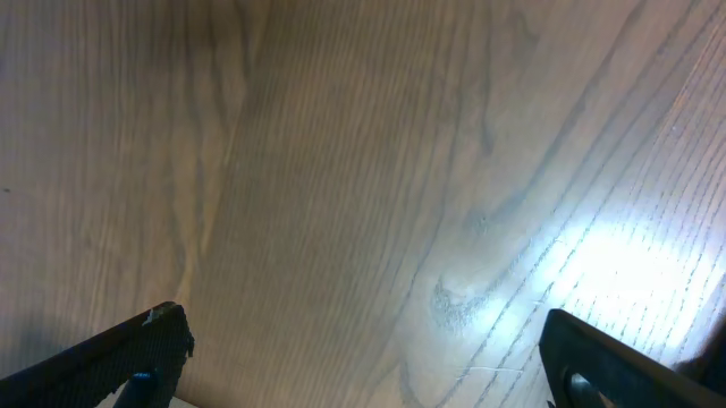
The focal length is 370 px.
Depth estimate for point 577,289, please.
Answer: 0.269 m.
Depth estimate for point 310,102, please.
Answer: 0.261 m.
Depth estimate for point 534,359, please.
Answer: 0.284 m.
